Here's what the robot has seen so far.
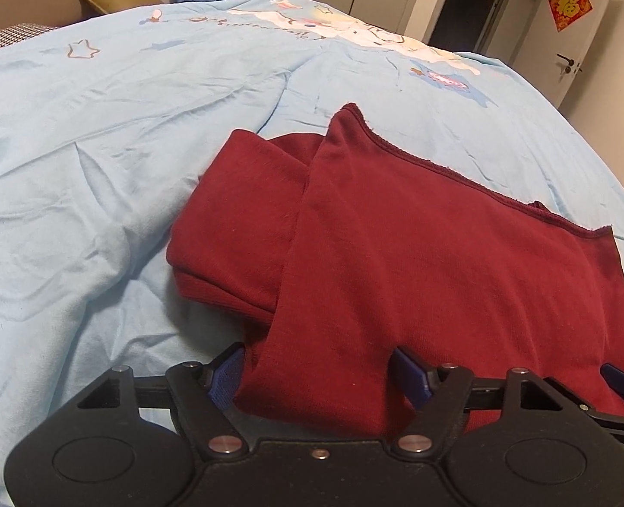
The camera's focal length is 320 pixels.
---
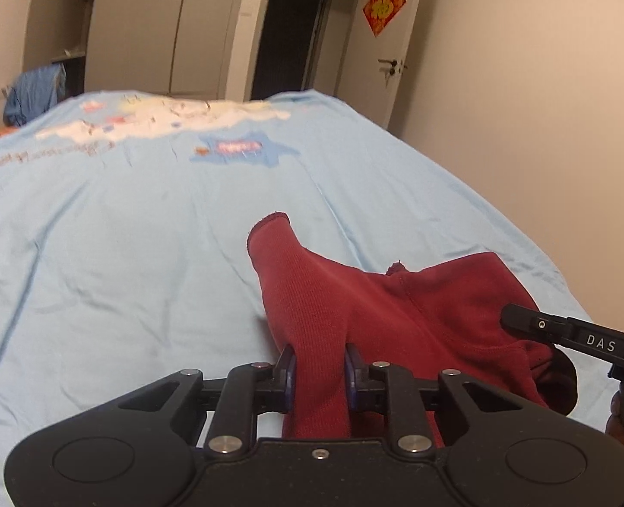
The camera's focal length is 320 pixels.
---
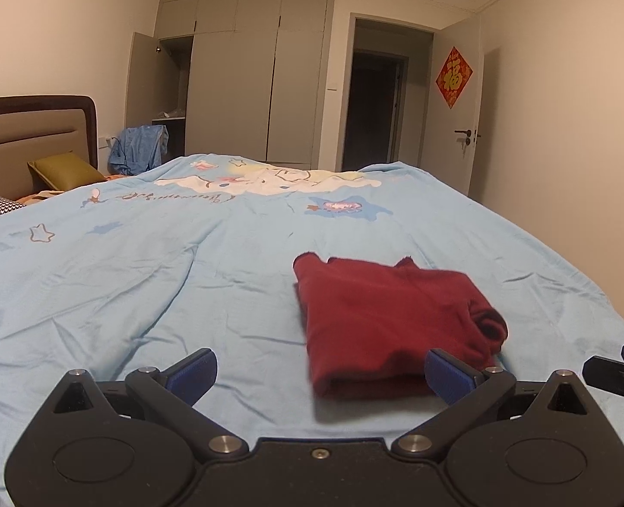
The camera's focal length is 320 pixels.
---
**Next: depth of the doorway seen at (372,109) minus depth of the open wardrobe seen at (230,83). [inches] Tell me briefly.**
Roughly 58.9in.

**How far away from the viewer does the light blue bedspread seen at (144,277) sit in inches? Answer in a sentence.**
The depth is 17.6in.

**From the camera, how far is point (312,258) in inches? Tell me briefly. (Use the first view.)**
About 6.6in.

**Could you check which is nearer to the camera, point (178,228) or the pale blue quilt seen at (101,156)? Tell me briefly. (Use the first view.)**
Going with point (178,228).

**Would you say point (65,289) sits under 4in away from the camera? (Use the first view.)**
nope

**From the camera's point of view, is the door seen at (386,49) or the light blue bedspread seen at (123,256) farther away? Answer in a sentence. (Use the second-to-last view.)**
The door is the farther one.

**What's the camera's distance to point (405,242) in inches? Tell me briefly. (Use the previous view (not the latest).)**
Estimated at 19.3in.

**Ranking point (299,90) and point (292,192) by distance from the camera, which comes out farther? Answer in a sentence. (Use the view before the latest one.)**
Point (299,90) is the farther one.

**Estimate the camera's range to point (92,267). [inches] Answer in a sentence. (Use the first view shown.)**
The depth is 5.2in.

